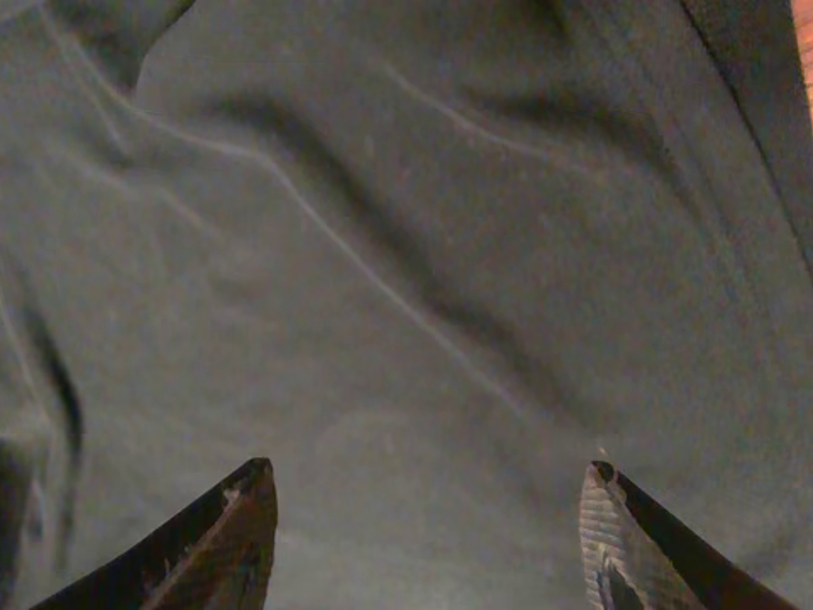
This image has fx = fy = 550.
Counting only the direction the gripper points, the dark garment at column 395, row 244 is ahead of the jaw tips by 11.5 centimetres.
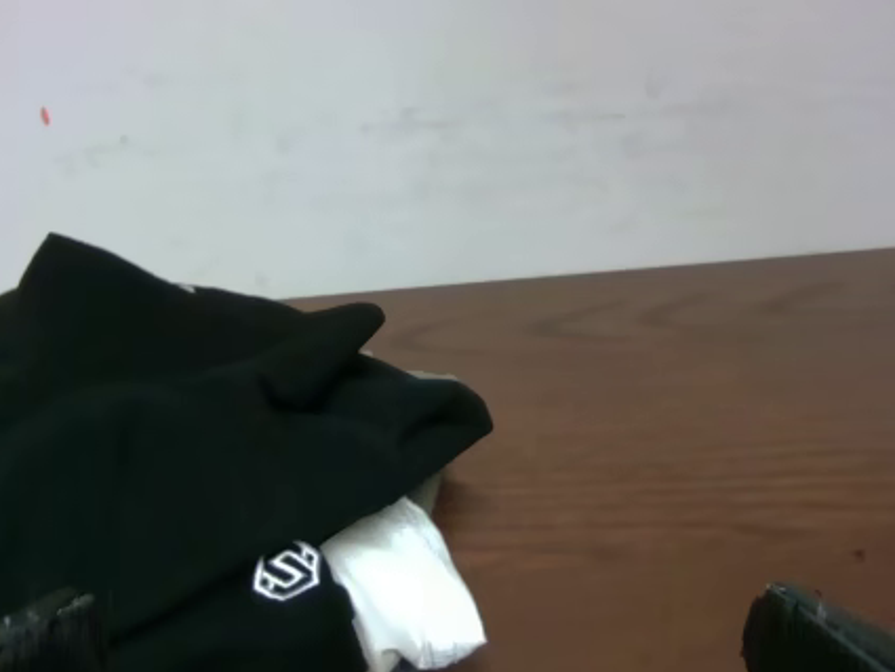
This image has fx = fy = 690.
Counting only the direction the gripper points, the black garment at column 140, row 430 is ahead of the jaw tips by 9.5 centimetres.
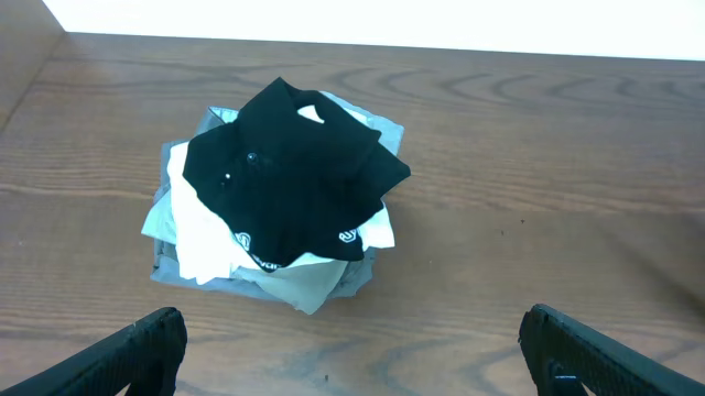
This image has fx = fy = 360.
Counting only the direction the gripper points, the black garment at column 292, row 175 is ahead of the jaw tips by 27.2 centimetres.
